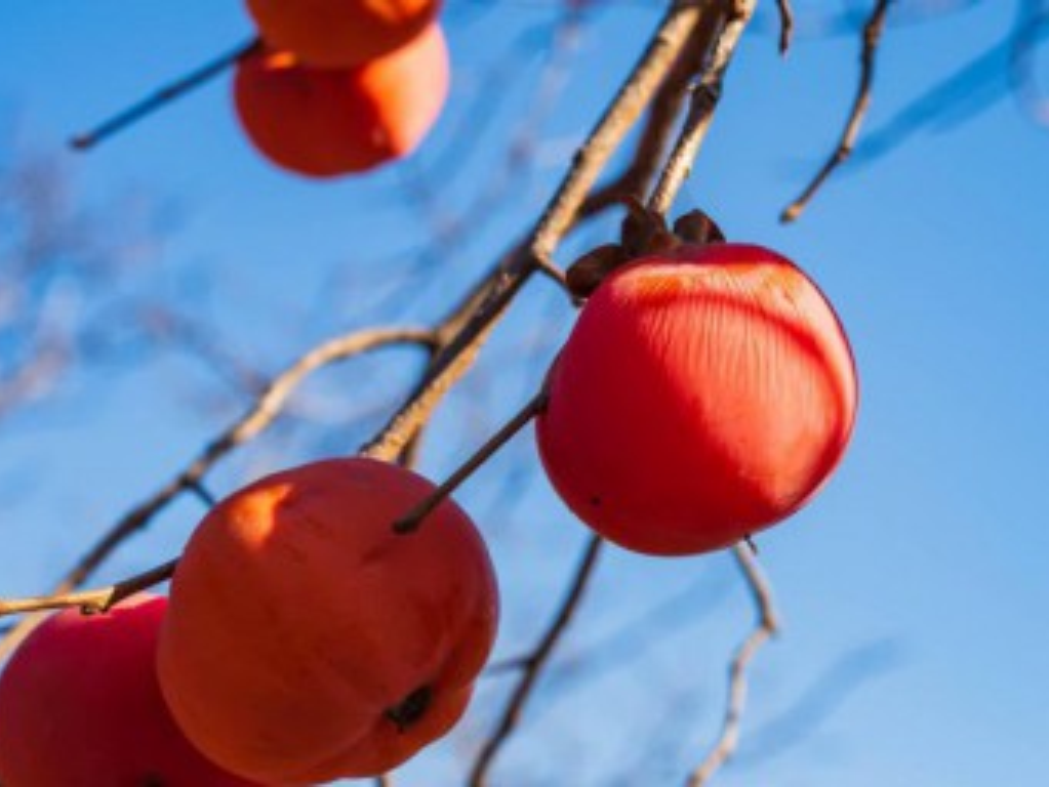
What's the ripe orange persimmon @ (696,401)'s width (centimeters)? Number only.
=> 6.3
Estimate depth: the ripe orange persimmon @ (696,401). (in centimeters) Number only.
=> 46.1
